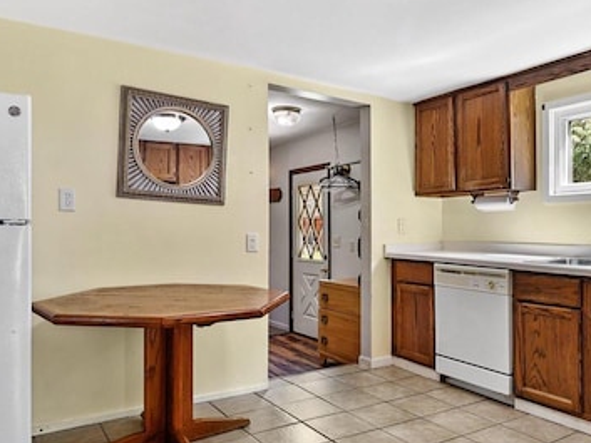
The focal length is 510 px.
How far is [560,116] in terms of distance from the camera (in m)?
3.39

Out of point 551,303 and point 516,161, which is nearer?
point 551,303

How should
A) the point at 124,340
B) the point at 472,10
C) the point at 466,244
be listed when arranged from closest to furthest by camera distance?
the point at 472,10, the point at 124,340, the point at 466,244

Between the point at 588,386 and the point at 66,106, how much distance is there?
310cm

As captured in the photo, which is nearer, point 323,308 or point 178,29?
point 178,29

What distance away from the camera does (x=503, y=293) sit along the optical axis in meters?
2.93

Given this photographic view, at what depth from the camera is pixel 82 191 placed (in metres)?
2.89

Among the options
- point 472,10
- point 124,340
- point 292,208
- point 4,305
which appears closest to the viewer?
point 4,305

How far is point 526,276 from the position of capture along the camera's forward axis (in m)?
2.82

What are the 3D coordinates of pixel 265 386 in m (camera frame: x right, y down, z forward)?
(-0.19, 1.09, 3.38)

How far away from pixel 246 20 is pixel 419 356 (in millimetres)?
2487

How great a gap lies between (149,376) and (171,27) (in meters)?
1.78

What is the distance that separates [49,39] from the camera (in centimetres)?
284

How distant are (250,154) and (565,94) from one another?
213cm

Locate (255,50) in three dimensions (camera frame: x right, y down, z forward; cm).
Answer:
(-22, -100, 309)

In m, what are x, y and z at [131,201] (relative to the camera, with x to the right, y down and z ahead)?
(-0.92, -0.11, 3.02)

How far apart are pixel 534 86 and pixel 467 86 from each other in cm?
48

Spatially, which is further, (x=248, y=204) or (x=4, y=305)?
(x=248, y=204)

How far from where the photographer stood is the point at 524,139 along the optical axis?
345cm

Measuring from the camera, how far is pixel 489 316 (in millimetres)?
3018

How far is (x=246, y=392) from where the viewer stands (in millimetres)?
3307

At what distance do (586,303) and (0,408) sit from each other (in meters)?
2.64

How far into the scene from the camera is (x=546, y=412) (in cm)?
271
